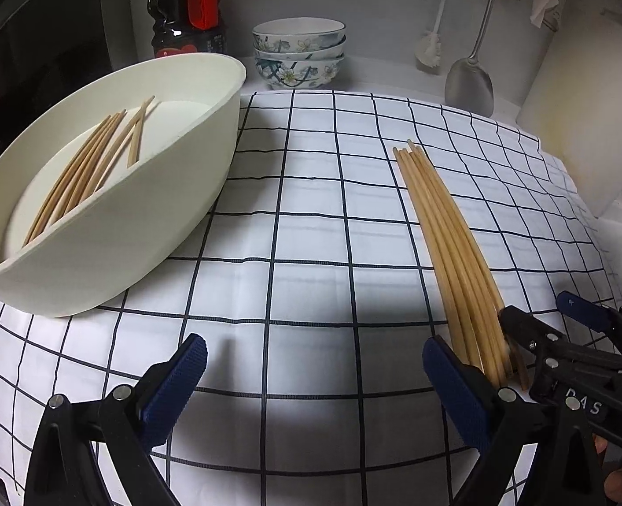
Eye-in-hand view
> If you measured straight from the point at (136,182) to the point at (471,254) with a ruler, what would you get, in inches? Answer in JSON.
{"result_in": 8.1}
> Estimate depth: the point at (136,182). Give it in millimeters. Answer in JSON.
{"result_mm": 90}
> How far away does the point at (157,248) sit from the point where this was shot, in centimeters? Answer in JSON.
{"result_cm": 12.9}
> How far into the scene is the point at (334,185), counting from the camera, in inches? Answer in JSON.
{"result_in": 8.0}
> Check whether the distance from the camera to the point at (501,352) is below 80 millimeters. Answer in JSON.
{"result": false}
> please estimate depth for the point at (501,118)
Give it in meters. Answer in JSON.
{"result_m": 0.385}
